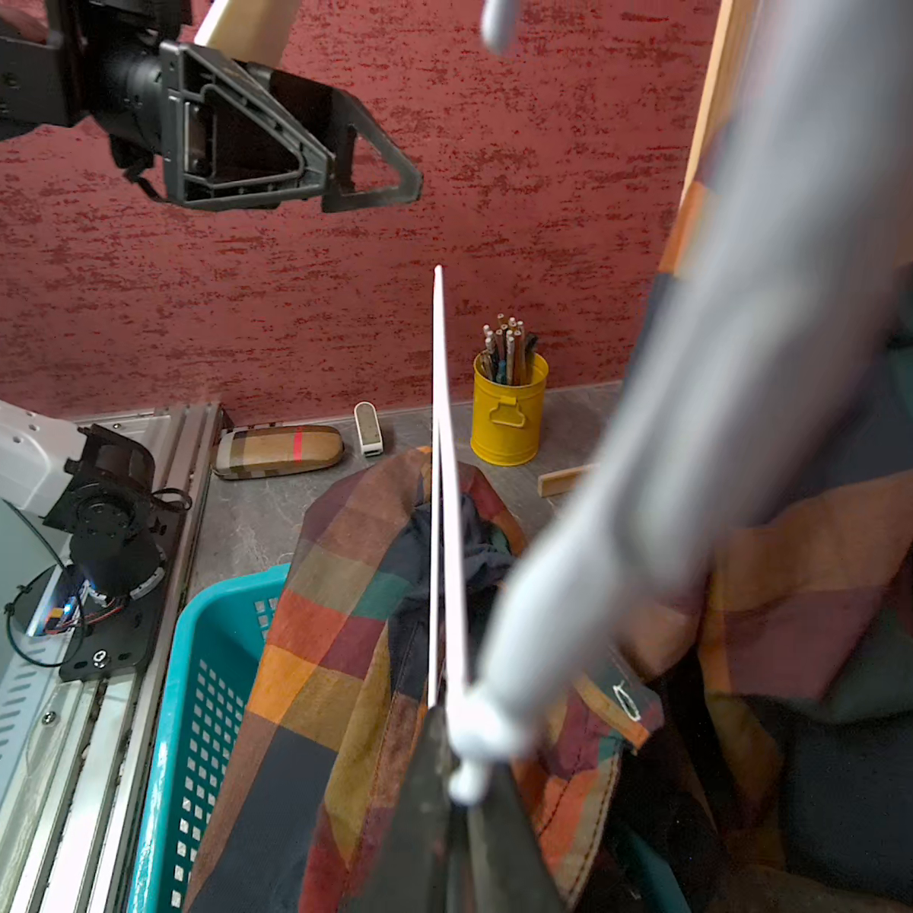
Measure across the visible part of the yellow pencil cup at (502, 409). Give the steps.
Actual size: about 8.4 cm
Endpoints: (473, 409), (542, 411)
Size in the image = sqrt((542 - 473)^2 + (411 - 409)^2) = 69 px
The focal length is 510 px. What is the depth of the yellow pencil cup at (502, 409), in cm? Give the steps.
Depth = focal length * actual size / size in the image = 510 * 8.4 / 69 = 62.1 cm
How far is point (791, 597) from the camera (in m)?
0.272
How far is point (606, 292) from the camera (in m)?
0.813
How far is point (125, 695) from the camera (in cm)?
43.2
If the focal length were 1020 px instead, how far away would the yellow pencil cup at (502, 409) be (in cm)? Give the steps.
Depth = focal length * actual size / size in the image = 1020 * 8.4 / 69 = 124.2 cm
